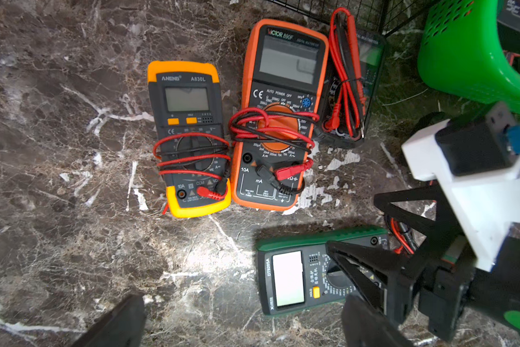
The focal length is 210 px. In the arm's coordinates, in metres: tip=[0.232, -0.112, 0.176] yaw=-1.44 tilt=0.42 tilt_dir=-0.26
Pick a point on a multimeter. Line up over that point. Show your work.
Multimeter: at (183, 86)
Going straight down, the gripper lands at: (220, 219)
Gap right in the image ≈ -0.035 m
Gap up in the image ≈ 0.133 m
Image right, in the arm's axes = (cos(yaw), sin(yaw)) = (cos(-1.44), sin(-1.44)) = (0.130, -0.991)
Image up, in the arm's axes = (-sin(yaw), cos(yaw)) = (0.991, 0.130)
Move = gap right · image right + gap up · image up = -0.035 · (0.130, -0.991) + 0.133 · (0.991, 0.130) = (0.127, 0.052) m
Goal = tip + move = (0.232, -0.112) + (0.127, 0.052) = (0.359, -0.060) m
Length of the move = √(0.127² + 0.052²) = 0.137 m
Lined up to begin with (within 0.02 m)? 0.137 ≥ 0.02, so no
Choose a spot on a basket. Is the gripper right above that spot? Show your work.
Basket: at (465, 67)
Going straight down, the gripper lands at: (220, 219)
Gap right in the image ≈ 0.230 m
Gap up in the image ≈ 0.147 m
Image right, in the arm's axes = (cos(yaw), sin(yaw)) = (cos(-1.44), sin(-1.44)) = (0.130, -0.991)
Image up, in the arm's axes = (-sin(yaw), cos(yaw)) = (0.991, 0.130)
Move = gap right · image right + gap up · image up = 0.230 · (0.130, -0.991) + 0.147 · (0.991, 0.130) = (0.176, -0.209) m
Goal = tip + move = (0.232, -0.112) + (0.176, -0.209) = (0.408, -0.321) m
Length of the move = √(0.176² + (-0.209)²) = 0.273 m
Lined up (within 0.02 m)? 0.273 ≥ 0.02, so no
